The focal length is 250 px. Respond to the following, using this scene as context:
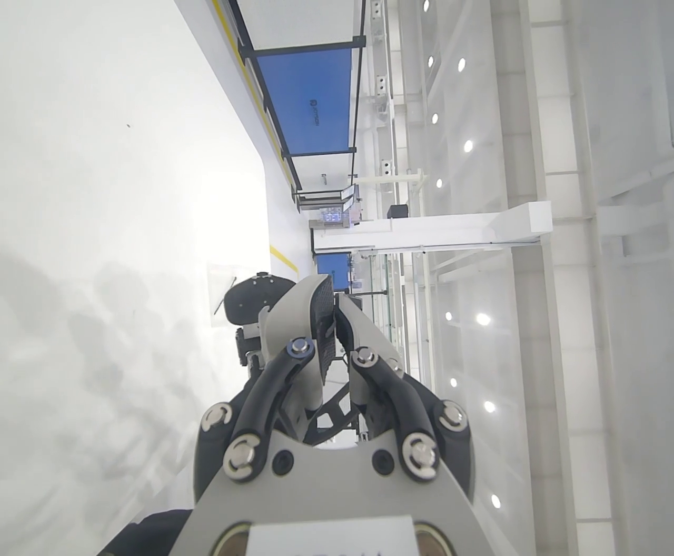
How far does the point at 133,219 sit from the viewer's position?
0.751ft

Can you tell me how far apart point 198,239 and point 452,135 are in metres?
5.226

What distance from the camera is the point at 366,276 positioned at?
17.085 feet

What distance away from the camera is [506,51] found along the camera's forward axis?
10.006ft

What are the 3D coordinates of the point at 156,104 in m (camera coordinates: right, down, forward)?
(-0.197, -0.211, 0.259)

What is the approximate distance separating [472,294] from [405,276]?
1586 millimetres

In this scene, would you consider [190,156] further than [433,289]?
No

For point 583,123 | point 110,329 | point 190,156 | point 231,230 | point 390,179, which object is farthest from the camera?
point 390,179

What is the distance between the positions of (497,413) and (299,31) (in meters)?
4.889

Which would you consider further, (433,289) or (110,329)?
(433,289)

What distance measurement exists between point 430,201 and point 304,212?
2.700 meters

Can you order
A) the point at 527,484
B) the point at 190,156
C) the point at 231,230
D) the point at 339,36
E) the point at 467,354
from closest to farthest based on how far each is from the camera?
the point at 190,156 → the point at 231,230 → the point at 339,36 → the point at 527,484 → the point at 467,354

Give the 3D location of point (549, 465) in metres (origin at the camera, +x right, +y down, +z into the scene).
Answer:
(2.696, 2.132, 2.858)

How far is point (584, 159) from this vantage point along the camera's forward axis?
2466 millimetres

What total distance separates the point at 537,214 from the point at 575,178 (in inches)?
19.10

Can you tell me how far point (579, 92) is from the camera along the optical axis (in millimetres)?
2390

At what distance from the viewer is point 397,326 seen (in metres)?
5.441

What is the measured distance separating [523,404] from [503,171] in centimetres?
319.5

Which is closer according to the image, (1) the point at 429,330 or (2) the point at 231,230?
(2) the point at 231,230

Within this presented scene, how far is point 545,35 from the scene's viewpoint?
246.8 cm

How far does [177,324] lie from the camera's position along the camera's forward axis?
0.281m

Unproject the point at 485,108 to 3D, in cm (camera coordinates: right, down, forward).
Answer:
(223.5, -274.8, 345.5)

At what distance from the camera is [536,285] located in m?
3.131
